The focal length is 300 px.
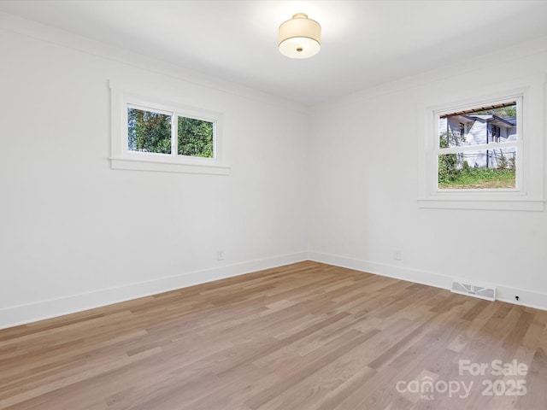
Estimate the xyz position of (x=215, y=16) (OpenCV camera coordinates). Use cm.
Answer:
(-49, -160, 255)

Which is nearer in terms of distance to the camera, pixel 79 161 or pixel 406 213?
pixel 79 161

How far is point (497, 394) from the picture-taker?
165 cm

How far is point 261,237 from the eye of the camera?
448cm

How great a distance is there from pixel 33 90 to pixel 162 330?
7.87ft

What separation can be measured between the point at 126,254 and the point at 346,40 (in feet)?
10.2

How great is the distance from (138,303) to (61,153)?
64.0 inches

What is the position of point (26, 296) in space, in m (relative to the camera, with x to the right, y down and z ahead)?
(-2.17, 0.80, 2.63)

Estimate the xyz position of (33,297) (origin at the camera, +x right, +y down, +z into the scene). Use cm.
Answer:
(-213, 82, 266)

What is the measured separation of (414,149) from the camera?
382 cm

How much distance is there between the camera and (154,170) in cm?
337

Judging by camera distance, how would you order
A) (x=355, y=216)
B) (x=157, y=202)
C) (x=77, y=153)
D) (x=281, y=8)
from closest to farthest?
1. (x=281, y=8)
2. (x=77, y=153)
3. (x=157, y=202)
4. (x=355, y=216)

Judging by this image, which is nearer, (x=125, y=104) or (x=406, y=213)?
(x=125, y=104)

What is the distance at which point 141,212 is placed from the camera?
3.28 meters

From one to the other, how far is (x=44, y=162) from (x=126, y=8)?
1.52 meters

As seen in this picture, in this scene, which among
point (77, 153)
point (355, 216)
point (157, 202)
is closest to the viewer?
point (77, 153)

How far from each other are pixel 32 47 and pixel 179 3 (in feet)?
4.70

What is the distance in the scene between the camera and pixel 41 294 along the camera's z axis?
2695 millimetres

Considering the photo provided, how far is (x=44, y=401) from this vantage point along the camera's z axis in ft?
5.26

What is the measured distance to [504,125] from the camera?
324cm

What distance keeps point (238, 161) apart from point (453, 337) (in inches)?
123

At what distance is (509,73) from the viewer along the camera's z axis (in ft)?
10.2

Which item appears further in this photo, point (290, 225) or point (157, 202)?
point (290, 225)
